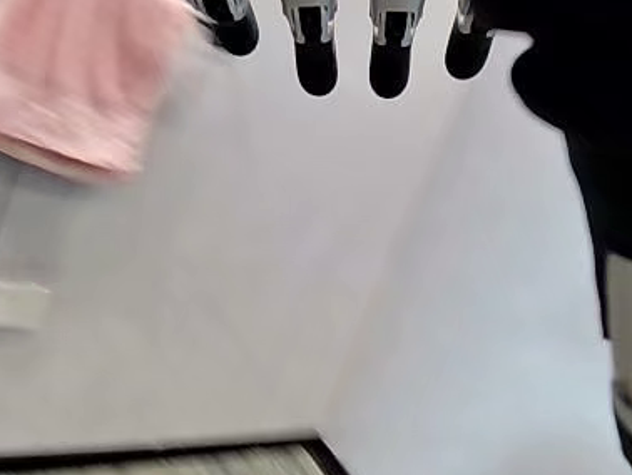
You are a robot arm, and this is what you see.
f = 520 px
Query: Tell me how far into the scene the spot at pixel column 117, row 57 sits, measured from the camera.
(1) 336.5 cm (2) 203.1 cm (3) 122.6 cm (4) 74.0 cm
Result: 4
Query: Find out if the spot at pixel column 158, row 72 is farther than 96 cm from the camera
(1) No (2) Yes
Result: 1
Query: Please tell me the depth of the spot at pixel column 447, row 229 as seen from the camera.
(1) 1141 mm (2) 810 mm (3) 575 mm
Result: 1
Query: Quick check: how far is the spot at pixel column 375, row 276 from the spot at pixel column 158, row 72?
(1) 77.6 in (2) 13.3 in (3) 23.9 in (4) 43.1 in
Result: 3
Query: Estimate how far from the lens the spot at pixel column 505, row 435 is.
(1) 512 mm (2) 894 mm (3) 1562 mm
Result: 2
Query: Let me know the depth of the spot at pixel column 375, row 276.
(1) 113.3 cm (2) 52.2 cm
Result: 1
